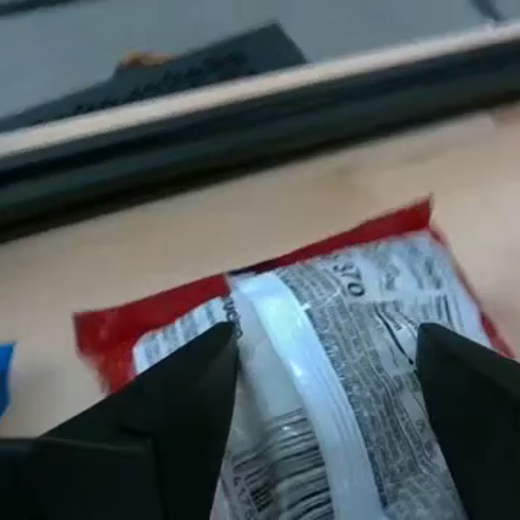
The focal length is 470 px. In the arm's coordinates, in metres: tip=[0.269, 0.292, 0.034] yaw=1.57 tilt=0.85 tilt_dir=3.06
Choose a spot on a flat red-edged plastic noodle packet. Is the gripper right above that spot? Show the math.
Flat red-edged plastic noodle packet: pixel (315, 354)
Going straight down, the gripper lands at: (326, 346)
Gap right in the picture: about -0.003 m
Gap up in the picture: about -0.003 m
Picture right, in the arm's axes = (cos(yaw), sin(yaw)) = (cos(1.57), sin(1.57)) = (0.001, 1.000)
Picture up, in the arm's axes = (-sin(yaw), cos(yaw)) = (-1.000, 0.001)
Move = gap right * picture right + gap up * picture up = -0.003 * (0.001, 1.000) + (-0.003) * (-1.000, 0.001) = (0.003, -0.003) m
Goal = tip + move = (0.269, 0.292) + (0.003, -0.003) = (0.272, 0.289) m
Length of the move = sqrt(0.003^2 + (-0.003)^2) = 0.004 m
Lined up (within 0.02 m)? 0.004 < 0.02, so yes
